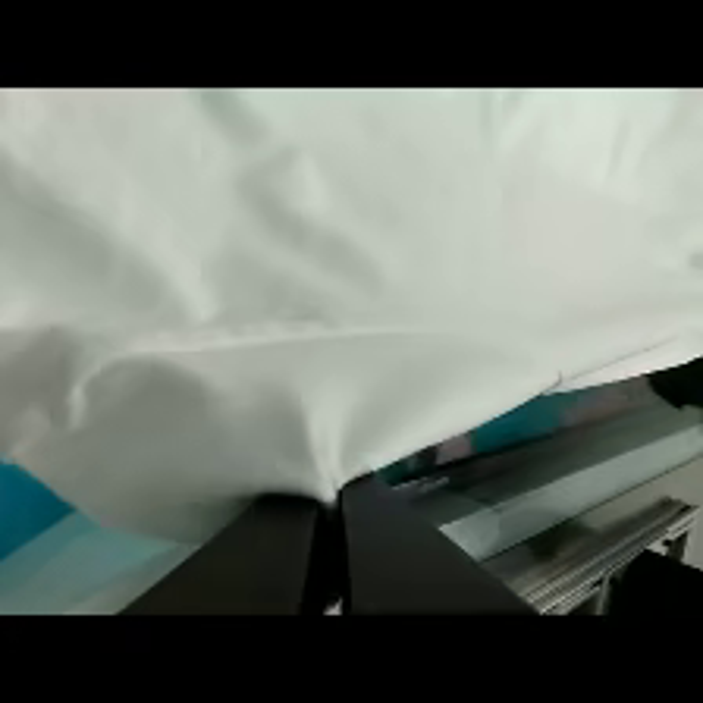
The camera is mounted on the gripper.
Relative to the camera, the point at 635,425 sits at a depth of 0.707 m.
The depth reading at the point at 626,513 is 0.704 m.
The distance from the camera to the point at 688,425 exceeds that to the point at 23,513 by 0.506 m.
